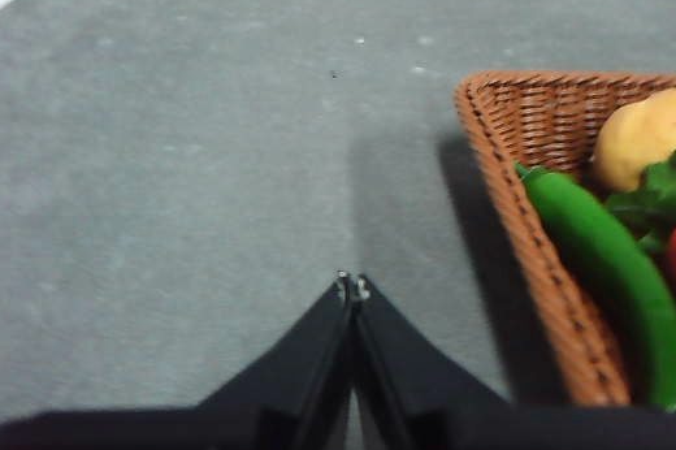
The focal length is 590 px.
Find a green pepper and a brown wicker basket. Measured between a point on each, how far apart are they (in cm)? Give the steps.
Green pepper: pixel (596, 245), depth ≈ 27.7 cm
Brown wicker basket: pixel (527, 116), depth ≈ 37.7 cm
Difference in the image plane ≈ 7.0 cm
Depth difference = 37.7 − 27.7 = 10.0 cm
Straight-line distance = √(difference in the image plane² + depth difference²) = √(7.0² + 10.0²) = 12.2 cm
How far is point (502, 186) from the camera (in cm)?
26.7
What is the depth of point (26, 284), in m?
0.290
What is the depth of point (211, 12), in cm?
62.4
